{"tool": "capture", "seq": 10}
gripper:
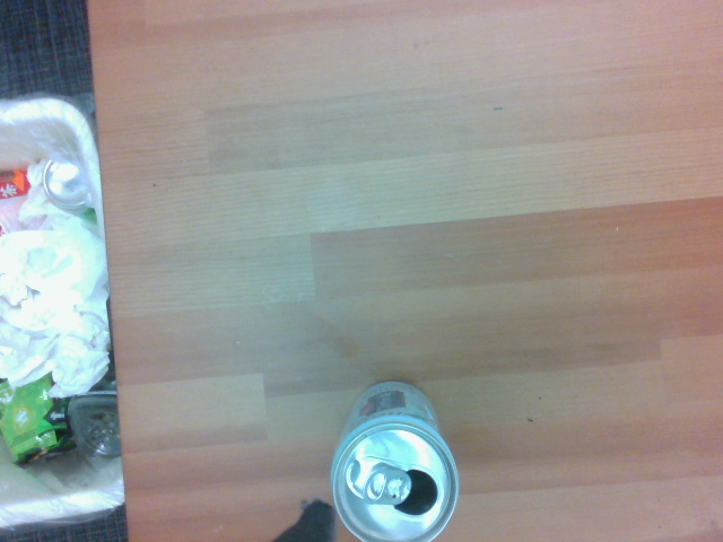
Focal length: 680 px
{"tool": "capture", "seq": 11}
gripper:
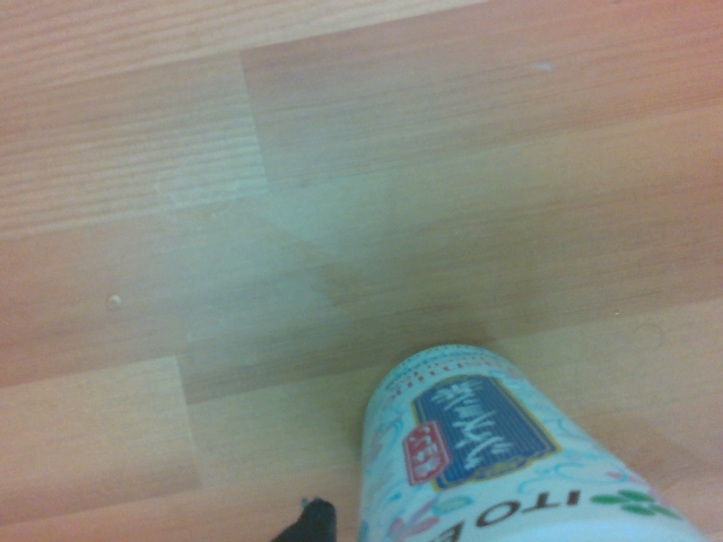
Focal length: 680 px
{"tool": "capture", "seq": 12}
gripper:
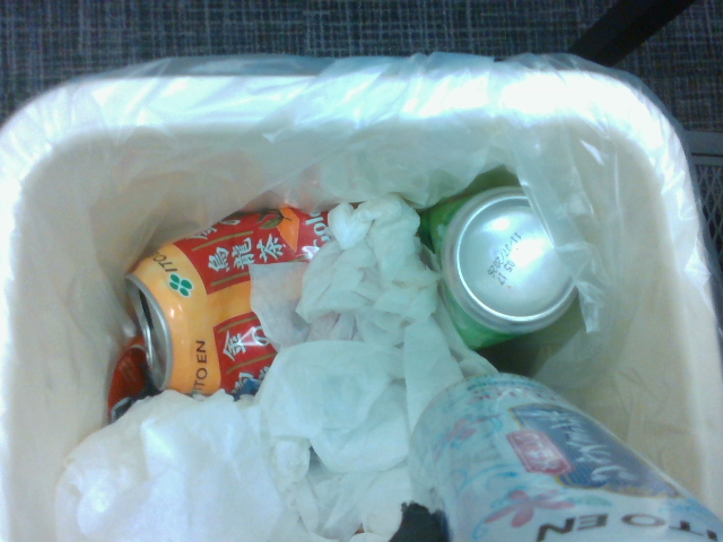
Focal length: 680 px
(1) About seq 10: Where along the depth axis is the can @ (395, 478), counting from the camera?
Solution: Around 29.0 cm
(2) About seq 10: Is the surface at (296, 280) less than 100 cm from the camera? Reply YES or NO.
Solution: YES
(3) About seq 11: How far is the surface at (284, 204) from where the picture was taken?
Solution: Around 21.1 cm
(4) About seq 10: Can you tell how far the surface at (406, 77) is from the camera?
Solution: Around 44.6 cm
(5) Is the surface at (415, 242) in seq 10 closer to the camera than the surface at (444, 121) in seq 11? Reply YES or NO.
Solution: NO
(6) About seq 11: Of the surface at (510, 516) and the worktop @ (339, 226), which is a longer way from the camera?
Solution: The worktop @ (339, 226)
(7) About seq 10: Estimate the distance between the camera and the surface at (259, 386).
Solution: Around 44.2 cm
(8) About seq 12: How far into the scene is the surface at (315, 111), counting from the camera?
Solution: Around 21.1 cm
